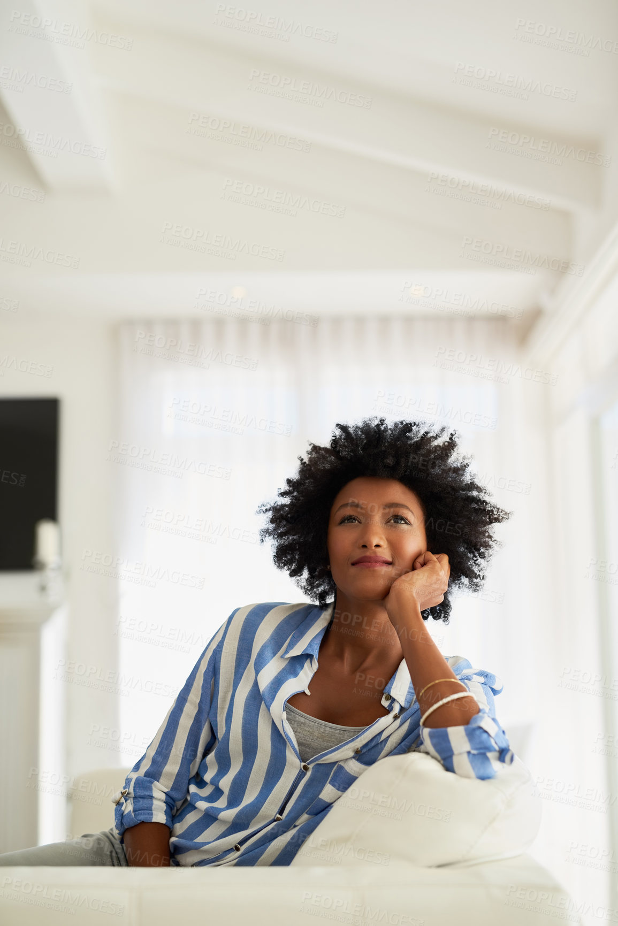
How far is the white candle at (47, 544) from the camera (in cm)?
383.0
